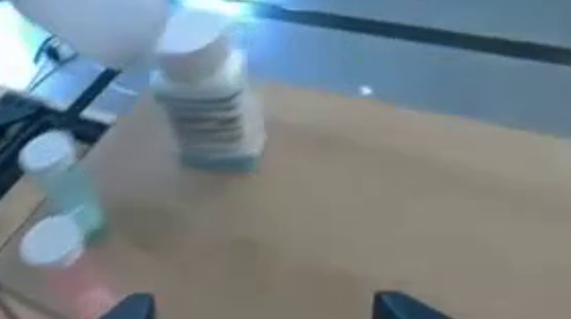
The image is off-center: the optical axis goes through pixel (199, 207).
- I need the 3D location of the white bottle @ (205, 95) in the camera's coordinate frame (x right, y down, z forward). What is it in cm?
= (-0.3, -5.7, 33.6)
